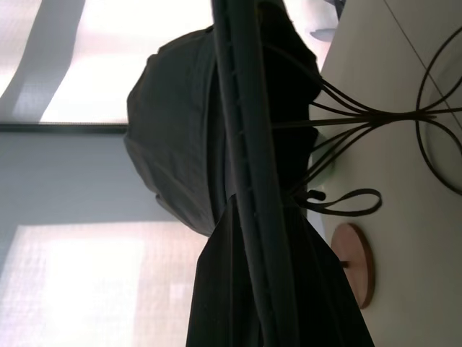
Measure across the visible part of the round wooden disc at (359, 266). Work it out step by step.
Real span ≈ 12.7 cm
Edge pixels: (340, 224), (373, 294)
Span in pixels = √((373 − 340)² + (294 − 224)²) = 77 px
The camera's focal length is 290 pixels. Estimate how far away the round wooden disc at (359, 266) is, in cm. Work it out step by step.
Depth = focal length × real span ÷ span in pixels = 290 × 12.7 ÷ 77 = 47.8 cm
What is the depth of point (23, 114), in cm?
90.7
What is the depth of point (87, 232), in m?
0.78
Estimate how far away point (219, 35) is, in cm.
5.7
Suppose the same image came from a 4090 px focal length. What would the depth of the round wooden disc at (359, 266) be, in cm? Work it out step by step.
Depth = focal length × real span ÷ span in pixels = 4090 × 12.7 ÷ 77 = 674.6 cm
